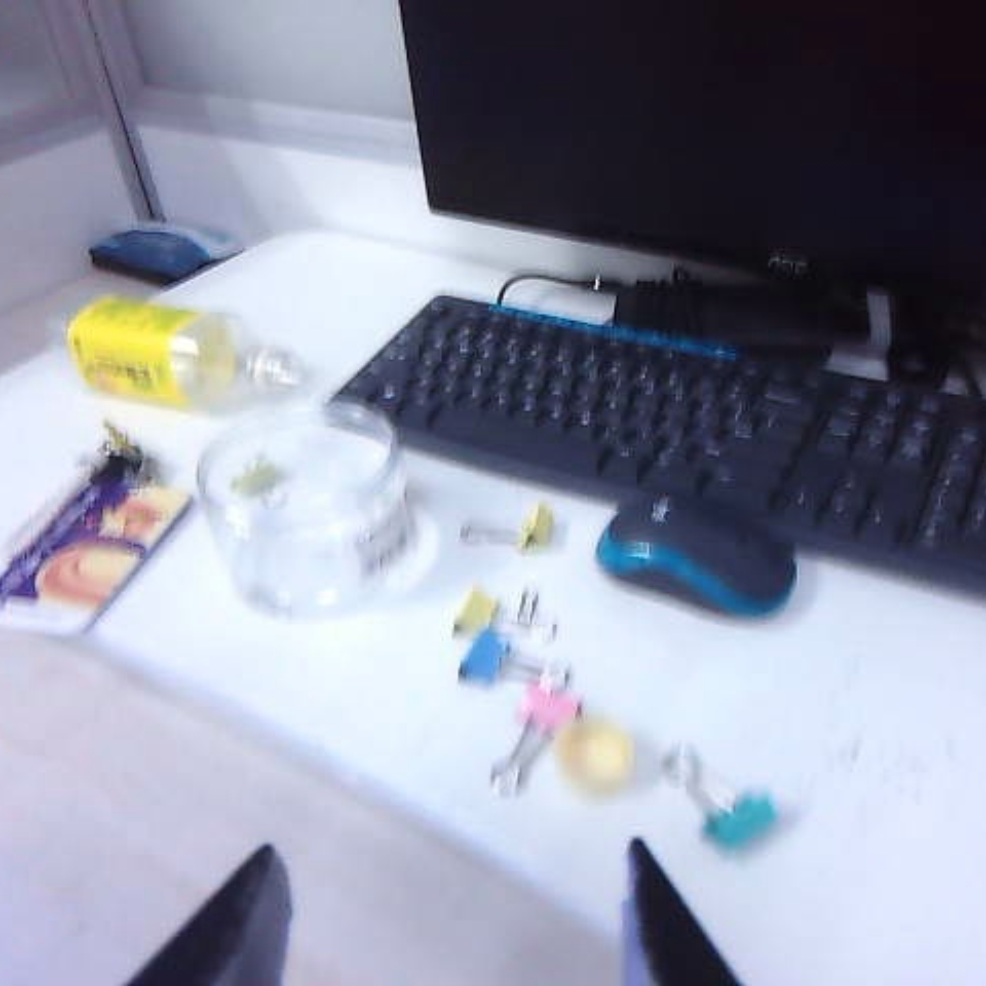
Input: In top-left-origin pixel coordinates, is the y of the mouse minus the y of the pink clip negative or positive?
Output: negative
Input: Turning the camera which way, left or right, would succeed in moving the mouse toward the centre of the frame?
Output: right
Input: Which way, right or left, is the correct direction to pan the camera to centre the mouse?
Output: right
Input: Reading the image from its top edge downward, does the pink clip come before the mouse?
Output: no
